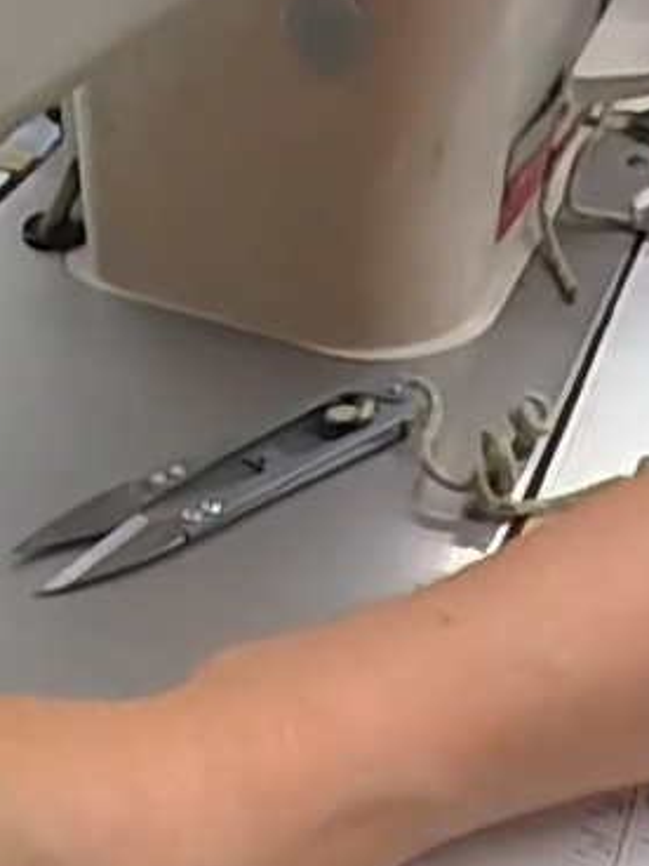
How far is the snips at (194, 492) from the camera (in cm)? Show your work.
Edges: (16, 562), (420, 388)
True size ≈ 10.3 cm
Apparent size = √((420 − 16)² + (562 − 388)²) = 440 px
Focal length ≈ 1410 px
Depth = focal length × true size ÷ apparent size = 1410 × 10.3 ÷ 440 = 33.0 cm
